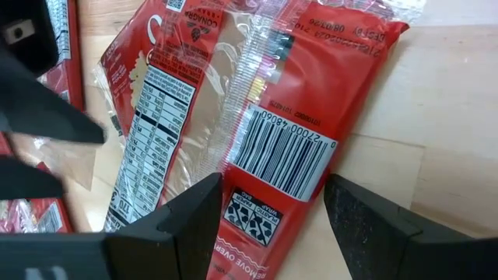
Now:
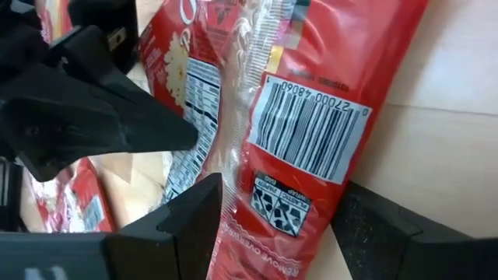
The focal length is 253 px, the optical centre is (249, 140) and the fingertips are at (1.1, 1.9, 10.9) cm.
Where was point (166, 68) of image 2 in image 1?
[131, 85]
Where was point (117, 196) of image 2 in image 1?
[76, 203]
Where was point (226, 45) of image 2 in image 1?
[201, 65]
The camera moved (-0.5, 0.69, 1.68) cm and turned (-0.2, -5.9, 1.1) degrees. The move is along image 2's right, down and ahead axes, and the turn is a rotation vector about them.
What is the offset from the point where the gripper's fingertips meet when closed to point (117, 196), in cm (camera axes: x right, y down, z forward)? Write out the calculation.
Match in image 1: (76, 203)
Lens distortion: small
Without the rotation = (76, 203) rotated by (0.2, 5.9, -1.1) degrees = (113, 201)
Disparity in y = 201 - 196 = 5 px, too small to triangulate
Depth ≈ 22.4 cm
Right of the camera = (x - centre x) * depth / focal length = (117 - 249) * 22.4 / 253 = -11.7 cm
Down from the camera = (y - centre y) * depth / focal length = (196 - 140) * 22.4 / 253 = 5.0 cm
Offset = (right, down, depth) - fingertips = (-11.7, 5.0, 22.4) - (1.1, 1.9, 10.9) = (-12.8, 3.1, 11.5) cm
Would closing now pinch that exact spot? no
